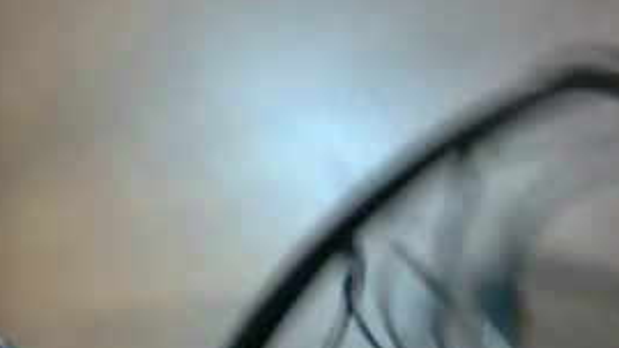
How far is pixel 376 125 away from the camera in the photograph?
1.461 ft

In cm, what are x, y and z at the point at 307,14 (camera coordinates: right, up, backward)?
(-0.3, 9.8, -47.6)

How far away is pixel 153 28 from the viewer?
0.560 metres

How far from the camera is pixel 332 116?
18.21 inches

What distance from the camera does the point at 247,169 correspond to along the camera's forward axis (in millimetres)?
502

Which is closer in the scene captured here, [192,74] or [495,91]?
[495,91]

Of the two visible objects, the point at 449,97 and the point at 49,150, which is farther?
the point at 49,150

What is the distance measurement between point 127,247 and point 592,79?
0.351m

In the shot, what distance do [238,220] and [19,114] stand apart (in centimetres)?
29.2

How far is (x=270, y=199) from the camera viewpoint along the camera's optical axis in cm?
49.1

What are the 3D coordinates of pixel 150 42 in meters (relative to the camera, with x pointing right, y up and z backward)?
(-0.121, 0.100, -0.561)

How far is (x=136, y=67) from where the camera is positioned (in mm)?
570

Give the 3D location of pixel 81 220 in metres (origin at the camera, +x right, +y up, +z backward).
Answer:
(-0.193, -0.039, -0.613)

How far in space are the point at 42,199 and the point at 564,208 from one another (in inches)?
17.65

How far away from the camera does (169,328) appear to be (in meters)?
0.545

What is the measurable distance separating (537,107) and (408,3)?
0.093m

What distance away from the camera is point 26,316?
66.5 cm

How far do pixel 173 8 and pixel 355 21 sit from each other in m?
0.160

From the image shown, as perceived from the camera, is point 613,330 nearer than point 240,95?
Yes

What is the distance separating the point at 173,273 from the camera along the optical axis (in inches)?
21.44

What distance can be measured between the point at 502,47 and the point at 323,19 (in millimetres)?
114

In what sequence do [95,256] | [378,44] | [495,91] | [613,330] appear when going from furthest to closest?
[95,256] > [378,44] > [495,91] > [613,330]

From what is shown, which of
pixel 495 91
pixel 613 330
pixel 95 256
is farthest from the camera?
pixel 95 256
